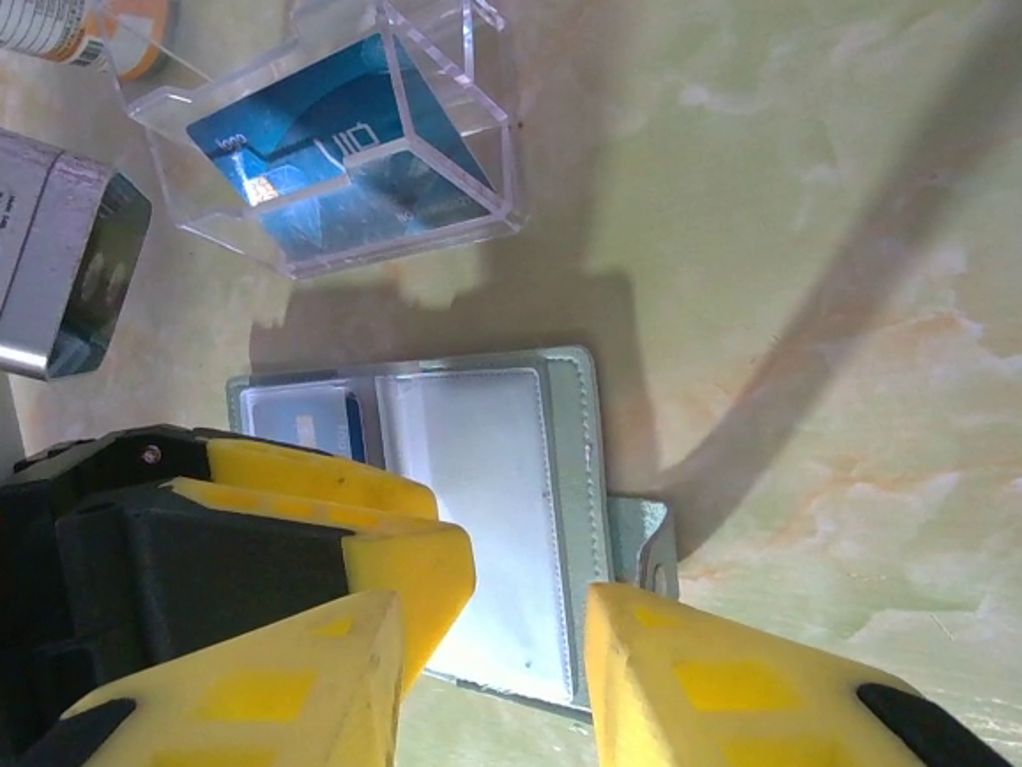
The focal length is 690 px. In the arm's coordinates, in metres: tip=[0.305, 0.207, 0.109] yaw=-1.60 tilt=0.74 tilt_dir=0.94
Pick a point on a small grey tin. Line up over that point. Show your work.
Small grey tin: pixel (25, 253)
Where the gripper would land: (724, 480)
Gap right in the image ~ -0.088 m
Gap up in the image ~ 0.055 m
Image right, in the arm's axes = (cos(yaw), sin(yaw)) = (cos(-1.60), sin(-1.60)) = (-0.029, -1.000)
Image up, in the arm's axes = (-sin(yaw), cos(yaw)) = (1.000, -0.029)
Move = gap right * image right + gap up * image up = -0.088 * (-0.029, -1.000) + 0.055 * (1.000, -0.029) = (0.058, 0.086) m
New position = tip + move = (0.305, 0.207) + (0.058, 0.086) = (0.363, 0.293) m
Distance to move = sqrt(0.058**2 + 0.086**2) = 0.104 m
Lined up to begin with (within 0.02 m)? 0.104 >= 0.02, so no
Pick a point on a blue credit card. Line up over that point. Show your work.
Blue credit card: pixel (320, 425)
Where the gripper would land: (724, 480)
Gap right in the image ~ -0.131 m
Gap up in the image ~ 0.006 m
Image right, in the arm's axes = (cos(yaw), sin(yaw)) = (cos(-1.60), sin(-1.60)) = (-0.029, -1.000)
Image up, in the arm's axes = (-sin(yaw), cos(yaw)) = (1.000, -0.029)
Move = gap right * image right + gap up * image up = -0.131 * (-0.029, -1.000) + 0.006 * (1.000, -0.029) = (0.010, 0.131) m
New position = tip + move = (0.305, 0.207) + (0.010, 0.131) = (0.315, 0.338) m
Distance to move = sqrt(0.010**2 + 0.131**2) = 0.131 m
Lined up to begin with (within 0.02 m)? 0.131 >= 0.02, so no
